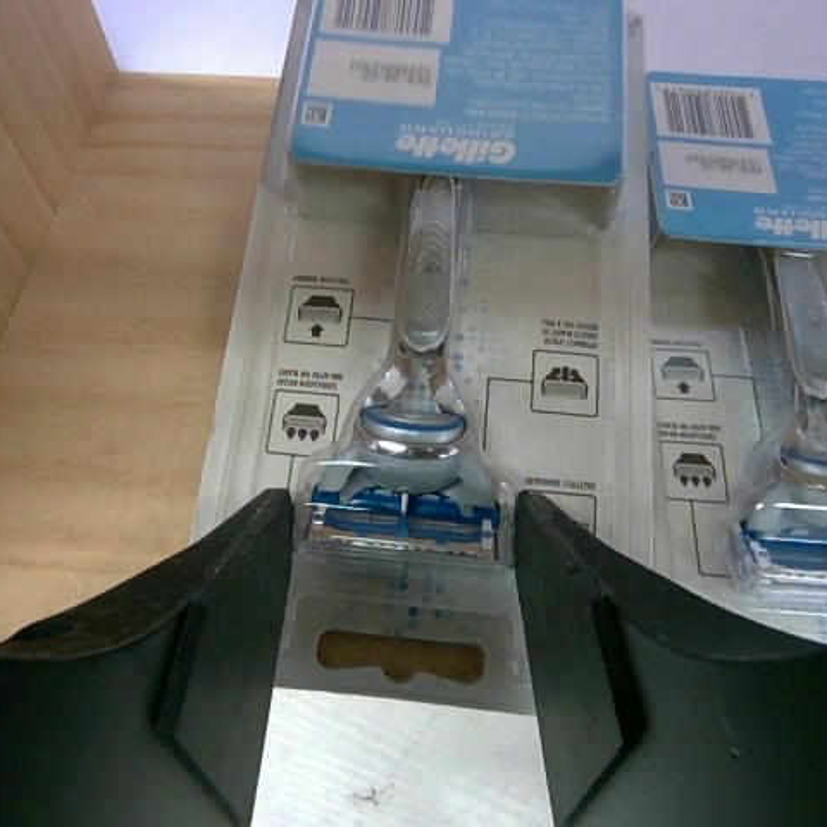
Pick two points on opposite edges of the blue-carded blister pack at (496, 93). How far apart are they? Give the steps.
Actual size: about 7.9 cm
Endpoints: (298, 93), (621, 93)
Apparent size = 621 - 298 = 323 px
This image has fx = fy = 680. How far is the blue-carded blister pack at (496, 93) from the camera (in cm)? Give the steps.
Depth = focal length * actual size / apparent size = 680 * 7.9 / 323 = 16.6 cm
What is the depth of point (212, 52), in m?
0.509
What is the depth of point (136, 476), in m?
0.166
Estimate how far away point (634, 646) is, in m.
0.067
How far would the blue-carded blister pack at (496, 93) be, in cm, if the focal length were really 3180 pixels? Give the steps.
Depth = focal length * actual size / apparent size = 3180 * 7.9 / 323 = 77.8 cm
